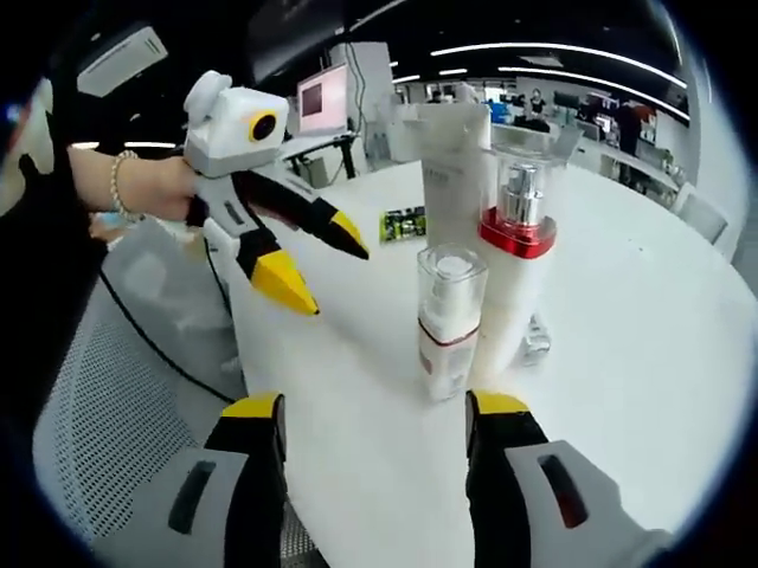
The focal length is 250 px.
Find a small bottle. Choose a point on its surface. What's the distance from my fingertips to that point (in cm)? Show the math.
Where the fingertips would meet: pixel (395, 388), depth ≈ 12.8 cm
Small bottle: pixel (450, 322), depth ≈ 11.5 cm
Forward = object depth - fingertip depth = 11.5 - 12.8 = -1.3 cm
Right of the fingertips ≈ 2.5 cm
Down from the fingertips ≈ -3.8 cm
Distance = √(forward² + right² + down²) = √((-1.3)² + 2.5² + (-3.8)²) = 4.7 cm
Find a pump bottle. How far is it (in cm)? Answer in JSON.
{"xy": [515, 272], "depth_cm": 11.2}
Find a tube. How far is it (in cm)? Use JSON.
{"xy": [456, 178], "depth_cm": 12.9}
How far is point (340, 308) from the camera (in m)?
0.28
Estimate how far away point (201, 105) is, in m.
0.11
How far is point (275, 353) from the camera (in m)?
0.24
